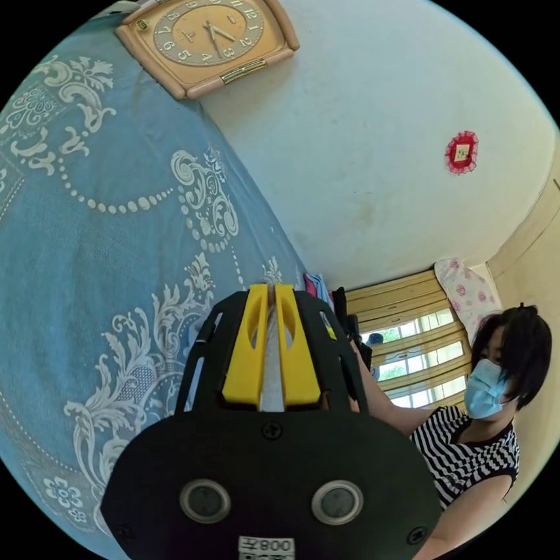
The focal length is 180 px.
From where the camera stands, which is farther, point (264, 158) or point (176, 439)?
point (264, 158)

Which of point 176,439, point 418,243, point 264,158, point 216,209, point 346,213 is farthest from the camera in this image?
point 418,243

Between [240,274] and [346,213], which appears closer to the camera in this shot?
[240,274]

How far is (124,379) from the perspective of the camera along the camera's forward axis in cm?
11.0

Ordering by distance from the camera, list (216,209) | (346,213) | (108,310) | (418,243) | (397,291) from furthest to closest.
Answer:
(397,291), (418,243), (346,213), (216,209), (108,310)

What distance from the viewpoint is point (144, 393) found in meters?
0.122

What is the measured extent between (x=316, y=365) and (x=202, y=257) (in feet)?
0.832

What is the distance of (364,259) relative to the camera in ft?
4.116

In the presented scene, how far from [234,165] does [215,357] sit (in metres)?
0.553

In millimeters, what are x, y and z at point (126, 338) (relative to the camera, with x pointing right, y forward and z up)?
(-142, 127, -53)

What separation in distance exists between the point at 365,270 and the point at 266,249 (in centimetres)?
112.3

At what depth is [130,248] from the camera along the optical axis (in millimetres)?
153

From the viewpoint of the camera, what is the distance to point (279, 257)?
0.690 meters

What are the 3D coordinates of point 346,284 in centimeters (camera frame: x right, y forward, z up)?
(61.3, 164.2, -3.7)

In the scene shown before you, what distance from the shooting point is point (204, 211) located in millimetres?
302

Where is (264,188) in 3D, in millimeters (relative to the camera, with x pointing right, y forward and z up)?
(-57, 657, 350)

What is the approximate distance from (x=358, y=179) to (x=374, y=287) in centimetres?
127.1

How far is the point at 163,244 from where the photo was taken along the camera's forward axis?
7.86 inches

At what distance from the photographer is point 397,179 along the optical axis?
0.652 metres

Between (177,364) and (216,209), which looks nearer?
(177,364)

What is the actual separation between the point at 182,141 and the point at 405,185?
0.886 metres

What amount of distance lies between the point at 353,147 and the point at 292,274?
0.580 meters

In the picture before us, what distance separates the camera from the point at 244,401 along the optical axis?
58 millimetres
